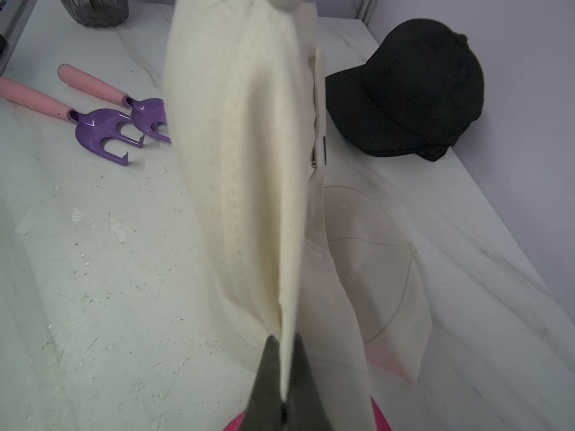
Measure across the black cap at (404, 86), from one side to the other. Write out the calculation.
True size ≈ 18.6 cm
Edge pixels: (377, 49), (448, 147)
Size in pixels = √((448 − 377)² + (147 − 49)²) = 121 px
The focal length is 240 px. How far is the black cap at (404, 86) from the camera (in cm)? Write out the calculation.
Distance = focal length × true size ÷ size in pixels = 240 × 18.6 ÷ 121 = 36.9 cm
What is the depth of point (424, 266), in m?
0.318
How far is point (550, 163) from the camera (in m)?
0.340
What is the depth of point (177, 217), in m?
0.294
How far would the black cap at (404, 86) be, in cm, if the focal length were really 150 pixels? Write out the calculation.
Distance = focal length × true size ÷ size in pixels = 150 × 18.6 ÷ 121 = 23.1 cm
